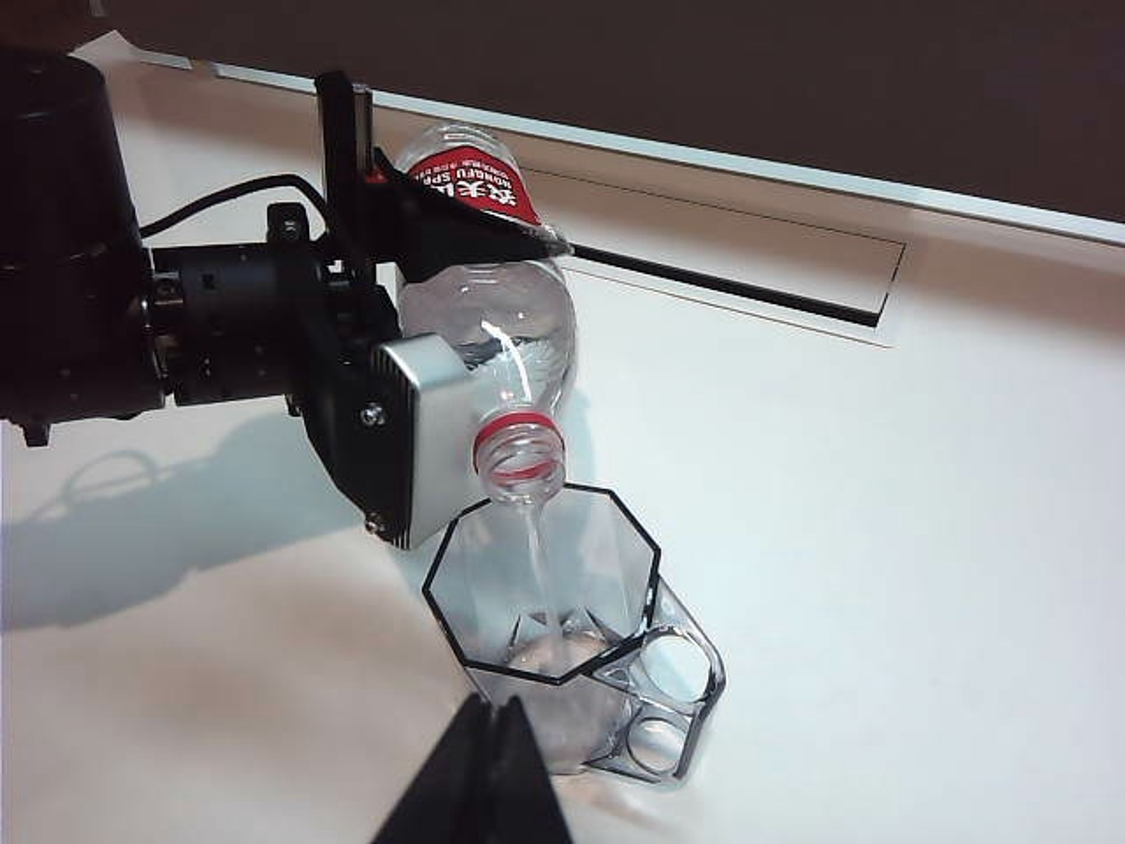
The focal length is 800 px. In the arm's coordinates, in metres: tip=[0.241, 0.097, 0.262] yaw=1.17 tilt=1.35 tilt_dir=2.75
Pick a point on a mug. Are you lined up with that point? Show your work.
Mug: at (580, 677)
Where the gripper would land if lowered vertically: below the image
Offset right in the image ≈ 0.006 m
Offset up in the image ≈ 0.078 m
Image right, in the arm's axes = (cos(yaw), sin(yaw)) = (cos(1.17), sin(1.17)) = (0.390, 0.921)
Image up, in the arm's axes = (-sin(yaw), cos(yaw)) = (-0.921, 0.390)
Move = offset right × image right + offset up × image up = 0.006 × (0.390, 0.921) + 0.078 × (-0.921, 0.390) = (-0.069, 0.036) m
New position = tip + move = (0.241, 0.097) + (-0.069, 0.036) = (0.172, 0.133) m
Distance to move = √((-0.069)² + 0.036²) = 0.078 m
Lined up (within 0.02 m)? 0.078 ≥ 0.02, so no
